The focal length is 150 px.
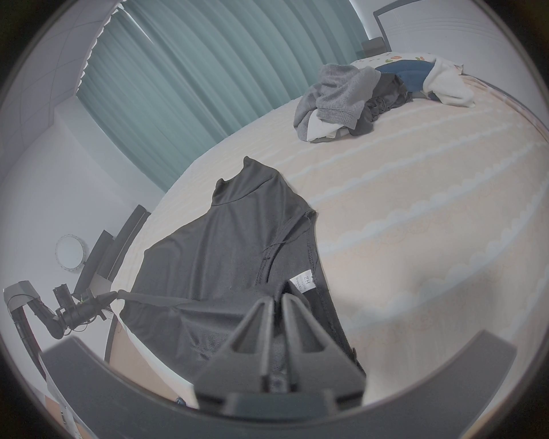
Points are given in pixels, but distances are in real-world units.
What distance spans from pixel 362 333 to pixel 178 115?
1976 millimetres

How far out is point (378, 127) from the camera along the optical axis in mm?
230

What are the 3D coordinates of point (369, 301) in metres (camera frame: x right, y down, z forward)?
(0.079, 0.067, 0.101)

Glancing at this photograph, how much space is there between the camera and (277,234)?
0.188 m

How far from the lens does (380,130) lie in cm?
22.2

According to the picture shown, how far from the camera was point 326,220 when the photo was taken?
0.173 m

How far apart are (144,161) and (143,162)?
36 millimetres

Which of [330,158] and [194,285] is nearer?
[194,285]

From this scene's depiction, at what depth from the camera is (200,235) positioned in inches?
11.26

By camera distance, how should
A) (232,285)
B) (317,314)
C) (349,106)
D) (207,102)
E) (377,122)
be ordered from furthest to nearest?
(207,102), (377,122), (349,106), (232,285), (317,314)

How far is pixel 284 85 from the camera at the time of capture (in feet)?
3.302

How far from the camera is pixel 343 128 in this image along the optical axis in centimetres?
25.7

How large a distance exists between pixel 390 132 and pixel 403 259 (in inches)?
9.50

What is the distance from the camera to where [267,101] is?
1.135 metres

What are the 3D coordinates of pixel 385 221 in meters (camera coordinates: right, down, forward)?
(0.116, 0.002, 0.132)

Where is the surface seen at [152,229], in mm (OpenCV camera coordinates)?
(-643, 49, 646)

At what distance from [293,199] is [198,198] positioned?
40.1 centimetres

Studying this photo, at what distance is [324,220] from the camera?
175 mm

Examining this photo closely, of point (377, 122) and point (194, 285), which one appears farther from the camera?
point (377, 122)

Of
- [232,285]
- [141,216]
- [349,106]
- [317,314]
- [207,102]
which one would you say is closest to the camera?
[317,314]

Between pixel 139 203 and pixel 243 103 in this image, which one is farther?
pixel 139 203

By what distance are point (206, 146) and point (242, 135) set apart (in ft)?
3.175

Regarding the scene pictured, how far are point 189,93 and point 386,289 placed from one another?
5.998 ft
